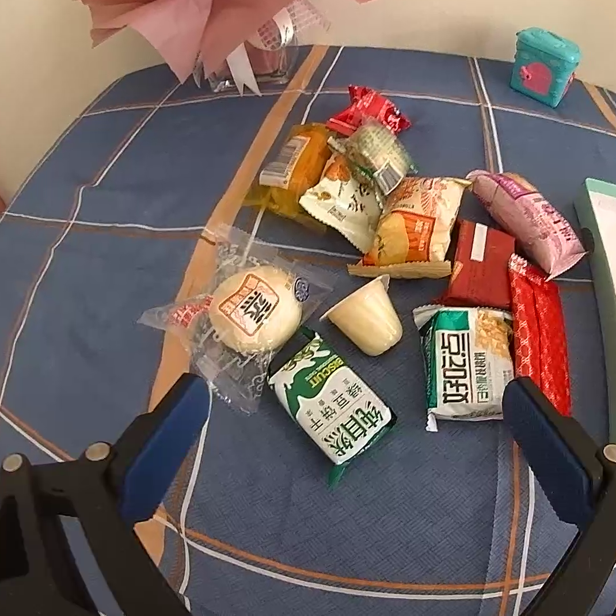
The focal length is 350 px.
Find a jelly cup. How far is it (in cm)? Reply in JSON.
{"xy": [367, 318], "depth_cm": 19.4}
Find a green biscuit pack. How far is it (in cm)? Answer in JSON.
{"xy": [332, 400], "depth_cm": 17.4}
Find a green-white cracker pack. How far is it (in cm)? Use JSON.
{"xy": [467, 362], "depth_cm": 18.2}
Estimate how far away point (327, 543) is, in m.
0.151
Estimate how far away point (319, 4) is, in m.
0.404
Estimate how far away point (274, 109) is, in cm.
35.8
